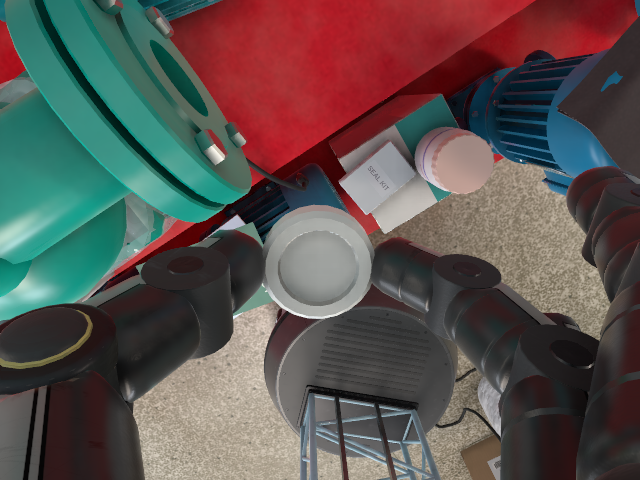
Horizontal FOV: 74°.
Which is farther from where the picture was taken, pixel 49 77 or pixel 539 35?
pixel 539 35

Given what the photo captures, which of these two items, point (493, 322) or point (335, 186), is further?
point (335, 186)

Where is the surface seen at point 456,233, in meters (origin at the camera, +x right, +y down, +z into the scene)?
(0.463, -0.022, 1.442)

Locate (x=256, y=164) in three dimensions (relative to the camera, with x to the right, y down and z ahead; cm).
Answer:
(-10.0, -11.9, 67.2)

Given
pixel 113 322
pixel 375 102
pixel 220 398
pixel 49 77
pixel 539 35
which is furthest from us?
pixel 220 398

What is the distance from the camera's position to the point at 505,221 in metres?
1.435

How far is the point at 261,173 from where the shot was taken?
661 mm

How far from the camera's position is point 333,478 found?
5.764 feet

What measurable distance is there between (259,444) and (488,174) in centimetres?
148.0

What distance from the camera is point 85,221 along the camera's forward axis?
0.278 meters

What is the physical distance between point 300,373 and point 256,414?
1.733 ft

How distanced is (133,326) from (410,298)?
0.282 feet

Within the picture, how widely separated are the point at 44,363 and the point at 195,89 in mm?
251

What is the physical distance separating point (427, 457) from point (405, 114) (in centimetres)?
87.5

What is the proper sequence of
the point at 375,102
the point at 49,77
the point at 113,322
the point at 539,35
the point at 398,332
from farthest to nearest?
1. the point at 398,332
2. the point at 539,35
3. the point at 375,102
4. the point at 49,77
5. the point at 113,322

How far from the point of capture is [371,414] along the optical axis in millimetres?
1267

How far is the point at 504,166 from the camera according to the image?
137.6cm

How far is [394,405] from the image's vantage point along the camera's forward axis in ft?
4.146

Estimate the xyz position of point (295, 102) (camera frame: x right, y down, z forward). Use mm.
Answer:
(-37, -209, 645)

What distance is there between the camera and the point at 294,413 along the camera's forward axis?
128.3cm

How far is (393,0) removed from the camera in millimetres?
607

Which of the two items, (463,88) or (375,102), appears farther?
(463,88)

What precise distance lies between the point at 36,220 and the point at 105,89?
0.334 feet
